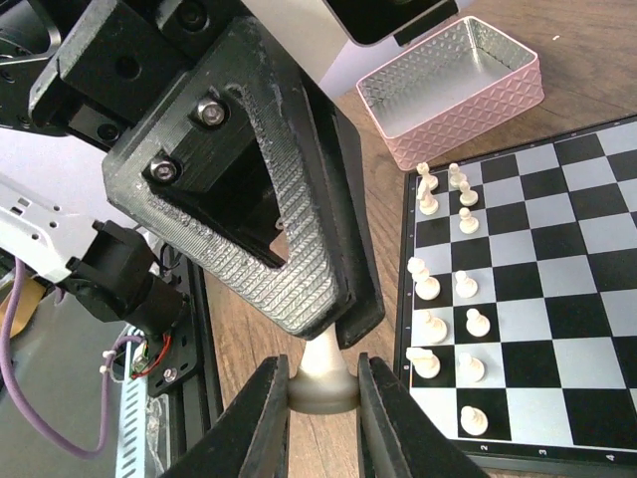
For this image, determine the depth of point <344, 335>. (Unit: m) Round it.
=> 0.09 m.
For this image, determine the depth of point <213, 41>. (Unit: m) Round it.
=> 0.10 m.
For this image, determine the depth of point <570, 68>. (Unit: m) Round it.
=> 0.42 m.
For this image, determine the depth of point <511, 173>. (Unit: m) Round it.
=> 0.35 m.
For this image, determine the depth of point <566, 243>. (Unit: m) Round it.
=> 0.29 m.
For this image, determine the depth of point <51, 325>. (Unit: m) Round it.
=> 0.66 m.
